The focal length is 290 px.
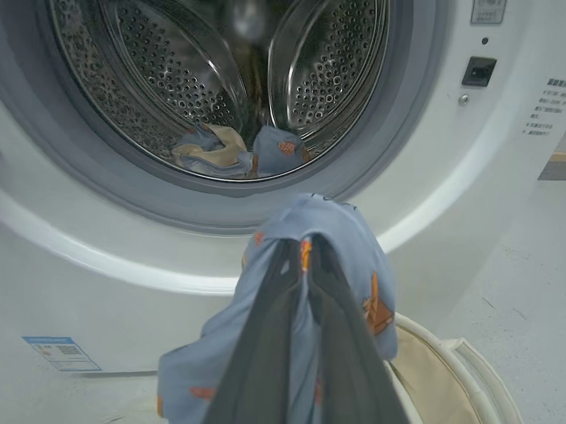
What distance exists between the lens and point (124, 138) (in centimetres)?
31.8

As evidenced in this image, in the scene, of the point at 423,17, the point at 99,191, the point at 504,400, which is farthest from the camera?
the point at 504,400

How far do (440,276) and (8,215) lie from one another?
45.5cm

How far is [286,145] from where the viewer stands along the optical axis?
39.4 centimetres

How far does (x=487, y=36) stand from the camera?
7.54 inches

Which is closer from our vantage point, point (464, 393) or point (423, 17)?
point (423, 17)

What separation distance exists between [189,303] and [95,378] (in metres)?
0.301

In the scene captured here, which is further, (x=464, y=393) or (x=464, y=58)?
(x=464, y=393)

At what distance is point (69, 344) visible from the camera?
41.7cm

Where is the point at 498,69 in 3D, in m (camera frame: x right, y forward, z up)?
(0.169, 0.206, 0.112)

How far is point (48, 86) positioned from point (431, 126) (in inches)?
12.31

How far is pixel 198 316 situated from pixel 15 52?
30.7 centimetres

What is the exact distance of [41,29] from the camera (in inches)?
8.82

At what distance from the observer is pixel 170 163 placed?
0.353 m

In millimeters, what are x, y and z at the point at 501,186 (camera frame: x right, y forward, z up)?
(212, 260, 25)

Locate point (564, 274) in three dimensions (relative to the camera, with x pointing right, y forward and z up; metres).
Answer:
(0.717, 0.658, -0.163)

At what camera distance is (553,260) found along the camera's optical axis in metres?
0.695

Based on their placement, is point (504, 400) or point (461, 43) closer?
point (461, 43)

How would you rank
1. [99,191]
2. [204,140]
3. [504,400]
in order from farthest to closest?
[204,140], [504,400], [99,191]

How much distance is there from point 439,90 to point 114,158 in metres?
0.295

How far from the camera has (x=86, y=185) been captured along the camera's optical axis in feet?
0.877

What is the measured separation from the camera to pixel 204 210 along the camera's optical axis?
1.010 ft

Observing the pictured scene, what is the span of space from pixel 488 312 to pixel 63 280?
73.9cm
